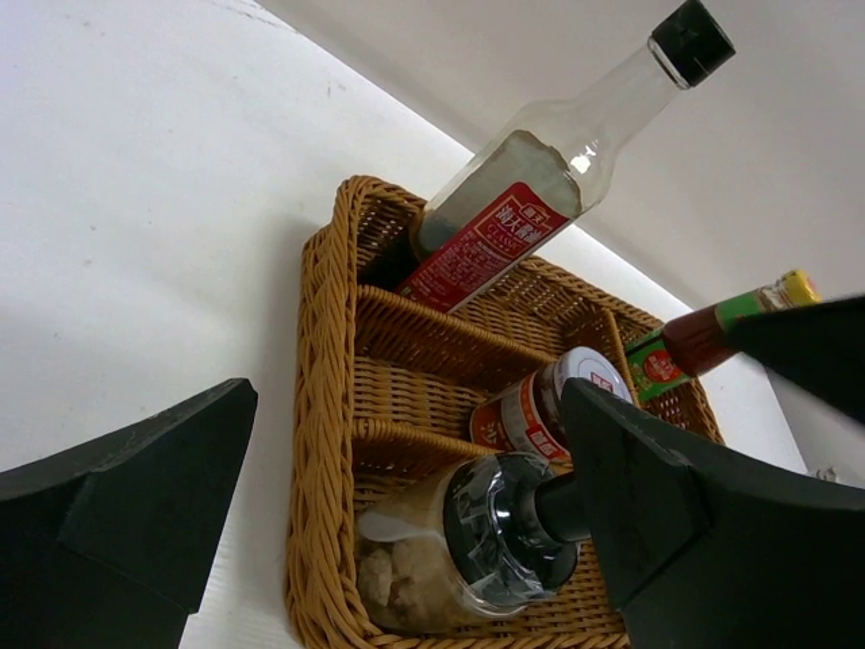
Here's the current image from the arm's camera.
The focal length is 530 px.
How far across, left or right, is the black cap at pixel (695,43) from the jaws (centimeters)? I'd say 12.0 centimeters right.
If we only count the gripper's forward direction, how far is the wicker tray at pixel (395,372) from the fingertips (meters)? The wicker tray at pixel (395,372) is 0.124 meters ahead.
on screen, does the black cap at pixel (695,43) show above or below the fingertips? The black cap at pixel (695,43) appears above the fingertips in the picture.
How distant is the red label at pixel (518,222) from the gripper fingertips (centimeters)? About 15.5 centimeters.
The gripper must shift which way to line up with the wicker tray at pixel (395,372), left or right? Looks like left.
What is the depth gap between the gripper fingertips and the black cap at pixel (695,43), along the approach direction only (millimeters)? Around 152 millimeters forward.
